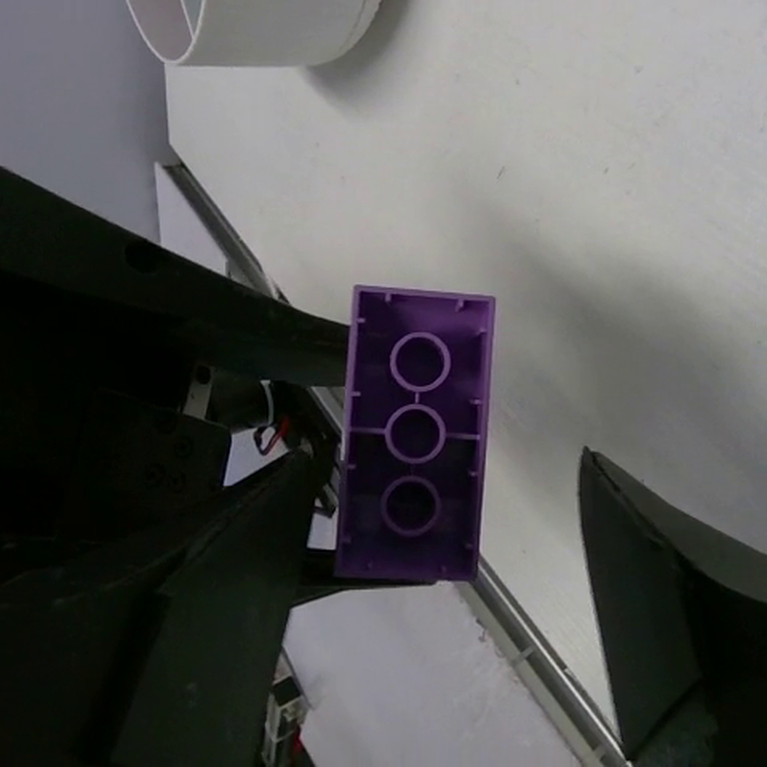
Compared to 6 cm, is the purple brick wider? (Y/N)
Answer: N
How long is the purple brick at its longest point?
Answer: 6.4 cm
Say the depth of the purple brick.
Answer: 13.8 cm
